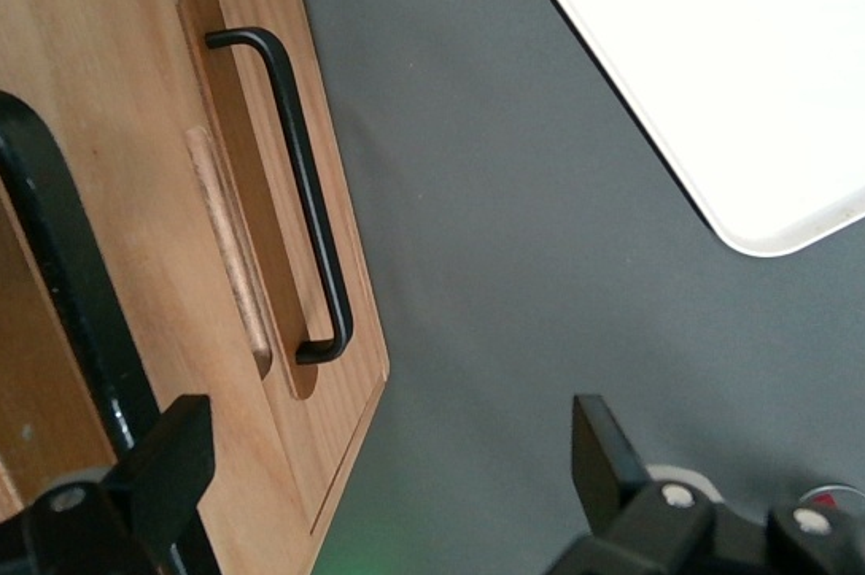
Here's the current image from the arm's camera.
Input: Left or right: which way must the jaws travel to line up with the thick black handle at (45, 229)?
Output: left
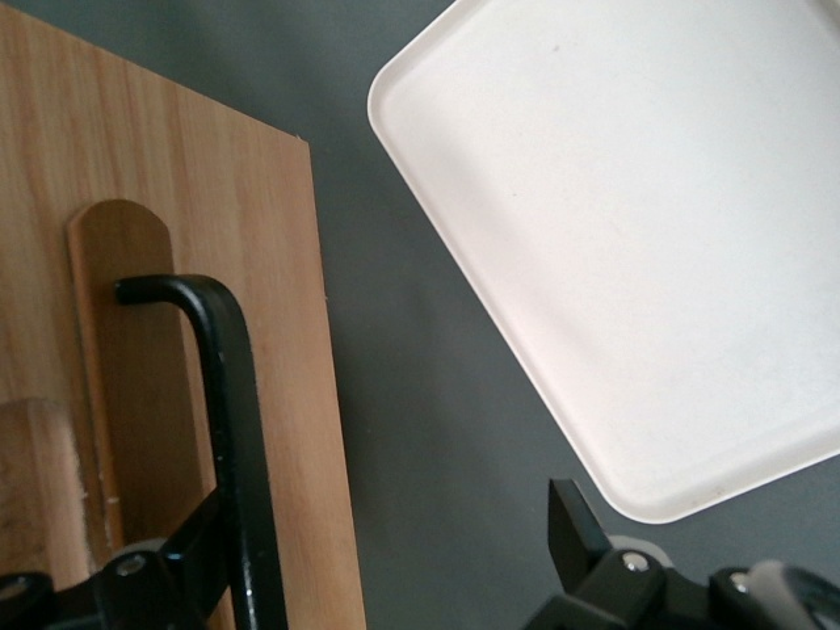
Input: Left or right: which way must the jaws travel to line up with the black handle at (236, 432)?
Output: left
